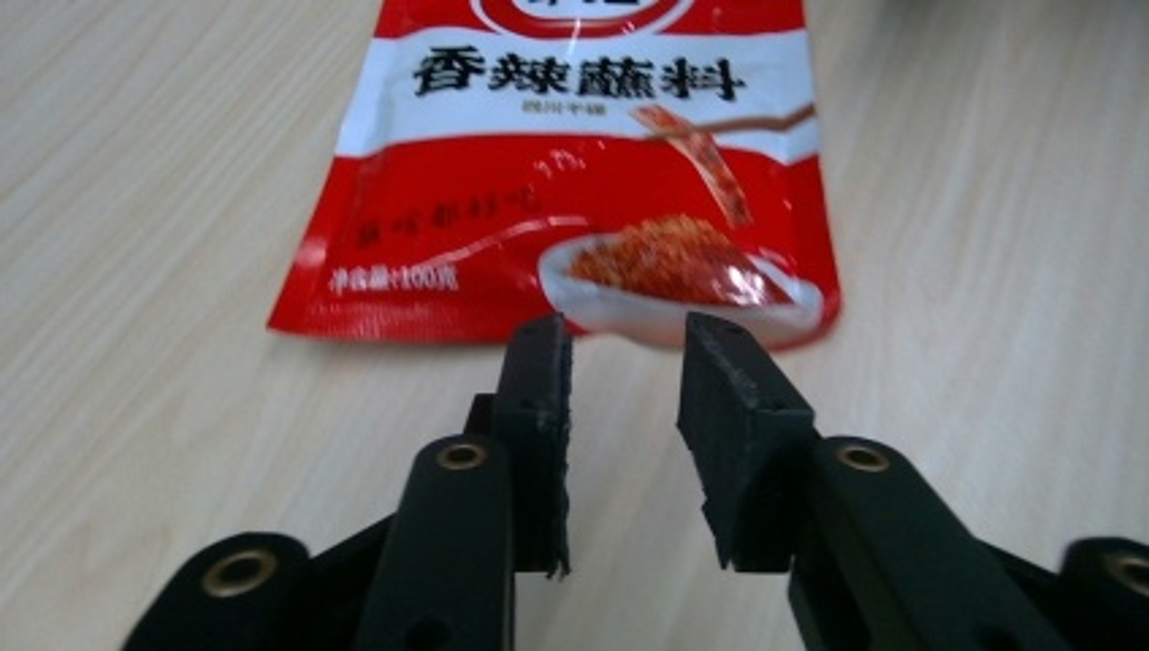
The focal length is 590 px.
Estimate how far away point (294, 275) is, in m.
0.177
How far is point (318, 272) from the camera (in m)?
0.175
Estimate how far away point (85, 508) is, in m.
0.163
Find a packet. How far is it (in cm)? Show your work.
Pixel: (570, 174)
Edge pixels: (329, 176), (819, 176)
Span in pixels = 819 - 329 = 490 px
Actual span: about 15.7 cm
Distance = focal length * actual span / span in pixels = 590 * 15.7 / 490 = 18.9 cm
